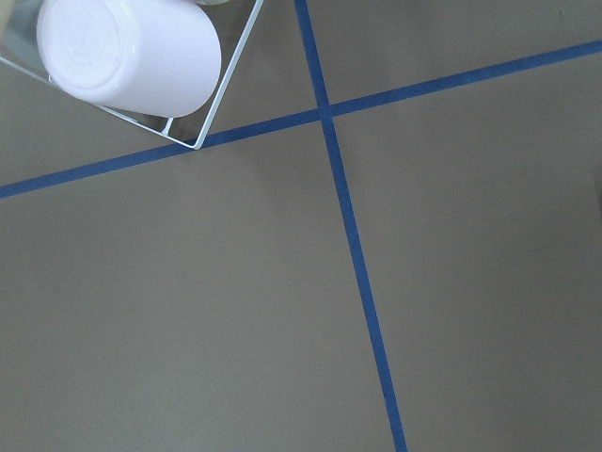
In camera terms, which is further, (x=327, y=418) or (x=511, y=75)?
(x=327, y=418)

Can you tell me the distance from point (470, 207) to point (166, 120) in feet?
0.88

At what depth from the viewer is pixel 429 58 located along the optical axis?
0.36 metres

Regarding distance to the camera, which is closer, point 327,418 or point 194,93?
point 194,93

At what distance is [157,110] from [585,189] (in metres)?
0.34

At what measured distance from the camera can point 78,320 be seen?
38.6cm

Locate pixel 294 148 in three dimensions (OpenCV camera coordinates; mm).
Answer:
(-6, -68, 369)

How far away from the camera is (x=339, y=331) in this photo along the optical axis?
1.247 feet

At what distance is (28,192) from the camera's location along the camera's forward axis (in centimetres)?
37.8

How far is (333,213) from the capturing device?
1.222 ft

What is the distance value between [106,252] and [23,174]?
0.324 ft

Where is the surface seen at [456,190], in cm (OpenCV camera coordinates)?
(13.0, -3.2, 36.8)

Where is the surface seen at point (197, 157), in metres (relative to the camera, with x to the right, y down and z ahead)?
(-0.089, -0.060, 0.372)

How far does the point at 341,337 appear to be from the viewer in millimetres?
380

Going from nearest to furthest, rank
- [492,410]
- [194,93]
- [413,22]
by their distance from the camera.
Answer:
[194,93] → [413,22] → [492,410]

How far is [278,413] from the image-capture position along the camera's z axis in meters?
0.39

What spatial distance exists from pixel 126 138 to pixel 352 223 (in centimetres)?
20.5

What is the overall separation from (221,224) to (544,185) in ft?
0.90

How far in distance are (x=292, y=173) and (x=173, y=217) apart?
10.8 cm

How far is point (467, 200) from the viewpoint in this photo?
36.8 centimetres

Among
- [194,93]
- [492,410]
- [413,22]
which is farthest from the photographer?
[492,410]

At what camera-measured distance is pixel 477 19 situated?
0.36 metres
